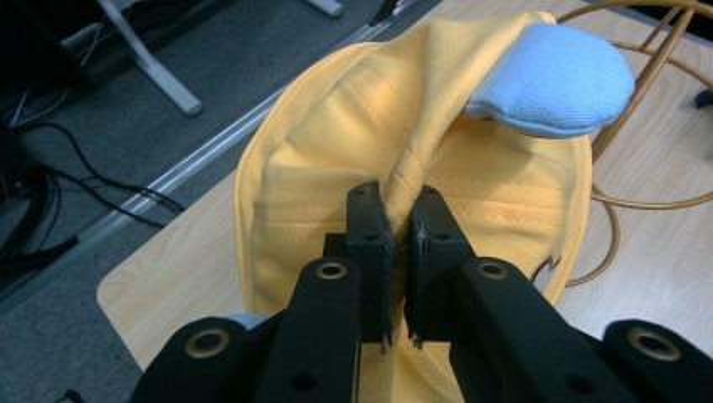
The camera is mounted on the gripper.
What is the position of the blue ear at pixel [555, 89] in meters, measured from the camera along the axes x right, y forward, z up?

(0.051, 0.093, 0.029)

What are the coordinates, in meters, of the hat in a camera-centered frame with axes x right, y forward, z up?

(0.026, 0.102, 0.026)

